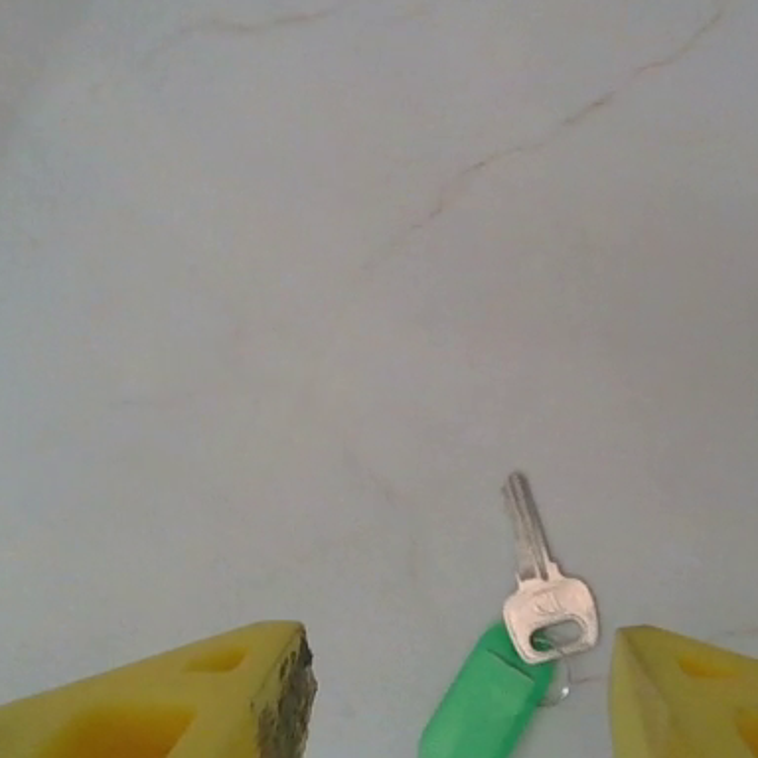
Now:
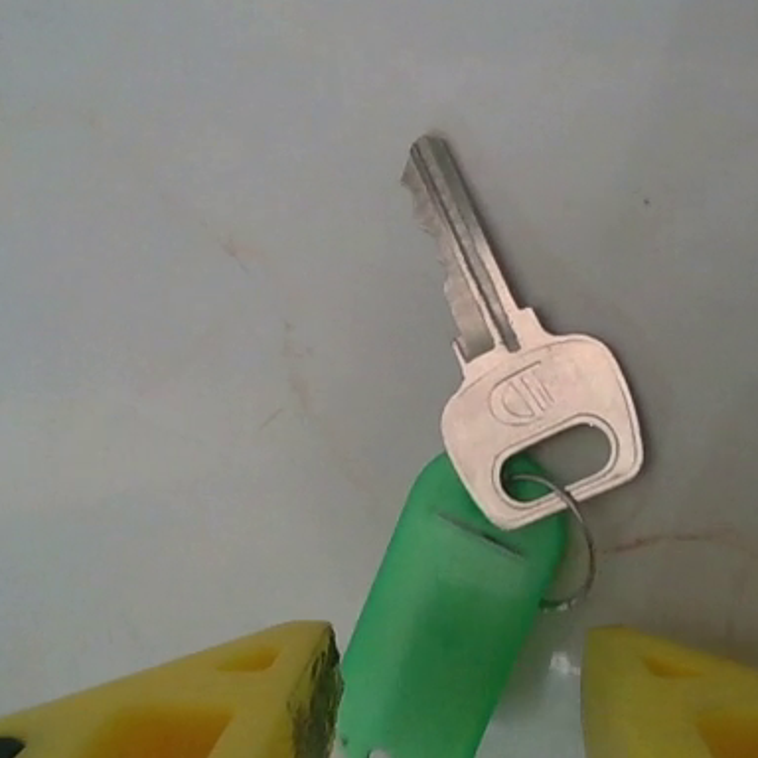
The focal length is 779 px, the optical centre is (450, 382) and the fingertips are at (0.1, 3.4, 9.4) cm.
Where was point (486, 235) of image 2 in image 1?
[539, 525]
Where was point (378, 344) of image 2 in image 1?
[471, 563]
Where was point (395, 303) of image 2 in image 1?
[485, 545]
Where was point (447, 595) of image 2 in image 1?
[493, 692]
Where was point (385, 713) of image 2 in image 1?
[456, 749]
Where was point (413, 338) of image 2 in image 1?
[493, 563]
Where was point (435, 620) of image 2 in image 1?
[489, 703]
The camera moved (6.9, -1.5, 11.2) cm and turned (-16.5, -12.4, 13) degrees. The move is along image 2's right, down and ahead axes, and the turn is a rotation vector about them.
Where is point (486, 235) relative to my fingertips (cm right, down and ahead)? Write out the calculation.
Match in image 1: (539, 525)
Lens distortion: small
Corrected for the turn = (539, 525) rotated by (16.5, 12.4, -13) degrees = (721, 257)
Disparity in x = 721 - 486 = 235 px
Pixels from centre = 721 - 450 = 271 px
Depth = (focal length · move right - pixels from centre · move ahead) / disparity = (779 · 6.9 - 271 · 11.2) / 235 = (5375.1 - 3035.2) / 235 = 2339.9 / 235 = 10.0 cm
Right of the camera = (x - centre x) · depth / focal length = (486 - 450) · 10.0 / 779 = 0.5 cm
Down from the camera = (y - centre y) · depth / focal length = (235 - 382) · 10.0 / 779 = -1.9 cm
Offset = (right, down, depth) - fingertips = (0.5, -1.9, 10.0) - (0.1, 3.4, 9.4) = (0.4, -5.3, 0.6) cm
Is that point where the fingertips would close? no
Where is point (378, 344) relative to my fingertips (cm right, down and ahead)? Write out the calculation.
Match in image 1: (471, 563)
Lens distortion: small
Corrected for the turn = (471, 563) rotated by (16.5, 12.4, -13) degrees = (656, 310)
Disparity in x = 656 - 378 = 278 px
Pixels from centre = 656 - 450 = 206 px
Depth = (focal length · move right - pixels from centre · move ahead) / disparity = (779 · 6.9 - 206 · 11.2) / 278 = (5375.1 - 2307.2) / 278 = 3067.9 / 278 = 11.0 cm
Right of the camera = (x - centre x) · depth / focal length = (378 - 450) · 11.0 / 779 = -1.0 cm
Down from the camera = (y - centre y) · depth / focal length = (344 - 382) · 11.0 / 779 = -0.5 cm
Offset = (right, down, depth) - fingertips = (-1.0, -0.5, 11.0) - (0.1, 3.4, 9.4) = (-1.1, -3.9, 1.6) cm
Is that point where the fingertips would close? no
